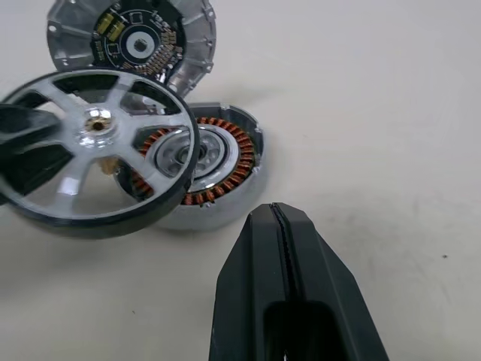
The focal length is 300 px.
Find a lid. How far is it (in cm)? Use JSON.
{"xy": [158, 39], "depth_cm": 17.3}
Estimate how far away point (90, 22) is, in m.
0.149
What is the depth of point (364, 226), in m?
0.165
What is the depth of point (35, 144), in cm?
10.3
